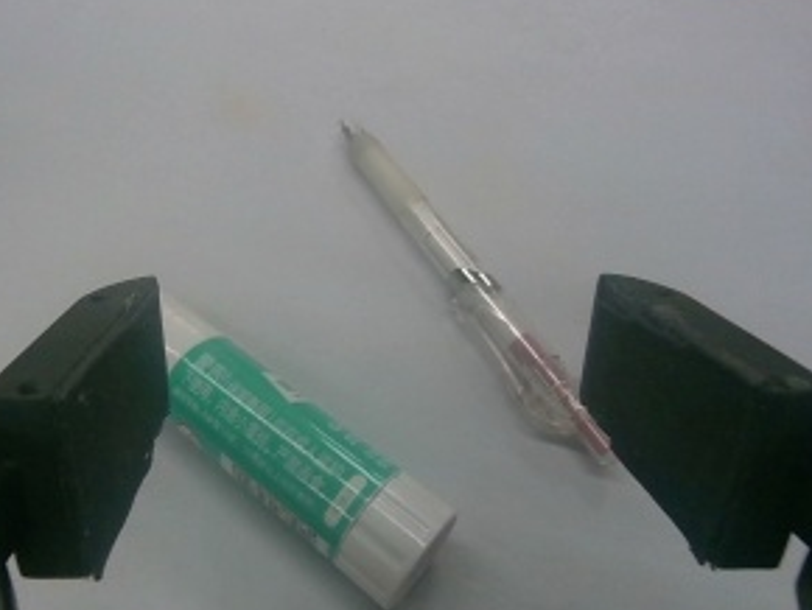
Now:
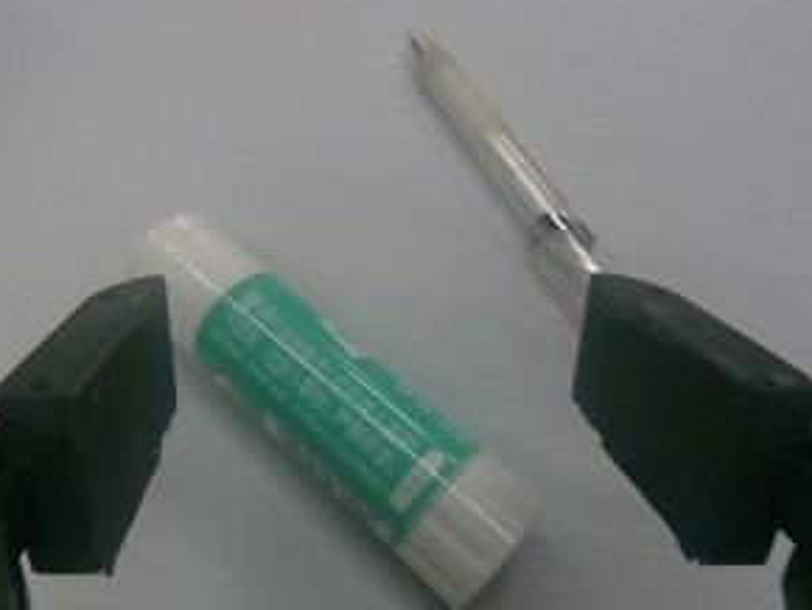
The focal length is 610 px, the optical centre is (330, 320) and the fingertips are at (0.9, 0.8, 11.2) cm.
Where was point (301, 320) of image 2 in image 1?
[247, 374]
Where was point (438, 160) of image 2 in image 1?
[369, 228]
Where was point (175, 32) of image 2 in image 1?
[140, 132]
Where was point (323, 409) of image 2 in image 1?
[266, 446]
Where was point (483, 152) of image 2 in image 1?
[405, 218]
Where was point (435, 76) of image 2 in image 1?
[363, 155]
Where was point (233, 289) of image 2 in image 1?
[190, 352]
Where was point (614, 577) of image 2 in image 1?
[526, 575]
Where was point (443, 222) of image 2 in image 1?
[375, 281]
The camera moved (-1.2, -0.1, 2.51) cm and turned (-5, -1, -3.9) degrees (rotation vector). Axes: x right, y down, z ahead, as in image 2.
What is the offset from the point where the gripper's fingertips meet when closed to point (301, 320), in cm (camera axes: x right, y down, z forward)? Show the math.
Match in image 1: (247, 374)
Lens distortion: small
Corrected for the turn = (247, 374) rotated by (5, 1, 3.9) degrees = (256, 315)
Disparity in x = 256 − 301 = -45 px
Pixels from centre = 256 − 330 = -74 px
Depth = (focal length × move right − pixels from centre × move ahead) / disparity = (610 × (-1.2) − (-74) × 2.51) / (-45) = (-732 − (-185.74)) / (-45) = -546.26 / (-45) = 12.1 cm
Right of the camera = (x − centre x) × depth / focal length = (301 − 330) × 12.1 / 610 = -0.6 cm
Down from the camera = (y − centre y) × depth / focal length = (320 − 320) × 12.1 / 610 = 0.0 cm
Offset = (right, down, depth) − fingertips = (-0.6, 0.0, 12.1) − (0.9, 0.8, 11.2) = (-1.5, -0.8, 0.9) cm
Between the fingers? maybe
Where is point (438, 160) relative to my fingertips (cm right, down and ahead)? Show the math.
Match in image 1: (369, 228)
Lens distortion: small
Corrected for the turn = (369, 228) rotated by (5, 1, 3.9) degrees = (389, 176)
Disparity in x = 389 − 438 = -49 px
Pixels from centre = 389 − 330 = 59 px
Depth = (focal length × move right − pixels from centre × move ahead) / disparity = (610 × (-1.2) − 59 × 2.51) / (-49) = (-732 − 148.09) / (-49) = -880.09 / (-49) = 18.0 cm
Right of the camera = (x − centre x) × depth / focal length = (438 − 330) × 18.0 / 610 = 3.2 cm
Down from the camera = (y − centre y) × depth / focal length = (160 − 320) × 18.0 / 610 = -4.7 cm
Offset = (right, down, depth) − fingertips = (3.2, -4.7, 18.0) − (0.9, 0.8, 11.2) = (2.3, -5.5, 6.8) cm
Between the fingers? no
